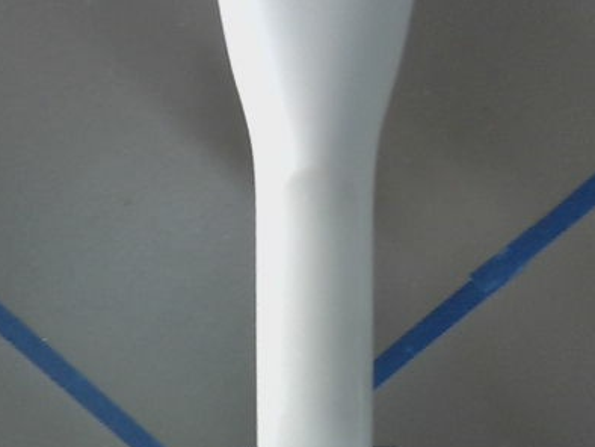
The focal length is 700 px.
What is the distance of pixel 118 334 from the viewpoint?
0.843 ft

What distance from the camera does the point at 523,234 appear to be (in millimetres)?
255

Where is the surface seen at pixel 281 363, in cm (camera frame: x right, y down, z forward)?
(-0.3, 2.8, 13.9)

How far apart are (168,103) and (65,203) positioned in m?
0.05

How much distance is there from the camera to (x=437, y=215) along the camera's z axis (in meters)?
0.25

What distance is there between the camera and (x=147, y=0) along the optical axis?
226 mm

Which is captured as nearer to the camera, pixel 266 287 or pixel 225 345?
pixel 266 287

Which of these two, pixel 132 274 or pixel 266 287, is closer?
pixel 266 287

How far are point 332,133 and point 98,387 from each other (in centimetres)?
17.1

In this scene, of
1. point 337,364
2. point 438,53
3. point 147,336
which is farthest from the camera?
point 147,336

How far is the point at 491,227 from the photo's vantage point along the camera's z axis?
25.4 cm

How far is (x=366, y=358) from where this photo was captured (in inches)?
5.54

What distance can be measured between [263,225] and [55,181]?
0.12 metres

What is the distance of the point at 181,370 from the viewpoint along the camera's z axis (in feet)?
0.86

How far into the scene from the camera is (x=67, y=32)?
0.744ft

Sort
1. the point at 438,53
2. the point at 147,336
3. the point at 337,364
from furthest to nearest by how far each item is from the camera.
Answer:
1. the point at 147,336
2. the point at 438,53
3. the point at 337,364

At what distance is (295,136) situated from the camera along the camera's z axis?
5.33 inches

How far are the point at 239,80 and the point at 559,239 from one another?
160 millimetres

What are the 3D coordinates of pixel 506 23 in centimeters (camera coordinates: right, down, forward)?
(6.9, -6.6, 23.5)

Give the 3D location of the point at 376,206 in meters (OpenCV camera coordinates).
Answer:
(0.028, -0.006, 0.250)

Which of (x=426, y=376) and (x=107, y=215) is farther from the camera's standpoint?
(x=426, y=376)

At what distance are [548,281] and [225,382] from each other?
0.13 m
